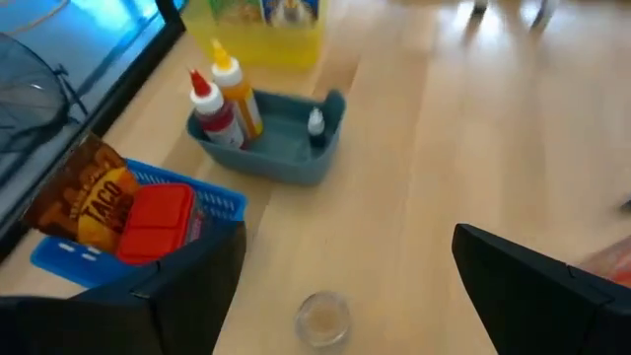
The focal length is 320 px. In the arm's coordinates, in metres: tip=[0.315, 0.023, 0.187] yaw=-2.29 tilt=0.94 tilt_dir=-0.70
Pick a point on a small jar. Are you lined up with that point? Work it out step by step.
Small jar: at (322, 319)
Where the gripper would land if lowered vertically: (339, 330)
Offset right in the image ≈ -0.014 m
Offset up in the image ≈ 0.009 m
Image right, in the arm's axes = (cos(yaw), sin(yaw)) = (cos(-2.29), sin(-2.29)) = (-0.659, -0.752)
Image up, in the arm's axes = (-sin(yaw), cos(yaw)) = (0.752, -0.659)
Move = offset right × image right + offset up × image up = -0.014 × (-0.659, -0.752) + 0.009 × (0.752, -0.659) = (0.016, 0.005) m
Target = tip + move = (0.315, 0.023) + (0.016, 0.005) = (0.331, 0.028) m
Distance to move = √(0.016² + 0.005²) = 0.017 m
Lined up (within 0.02 m)? 0.017 < 0.02, so yes
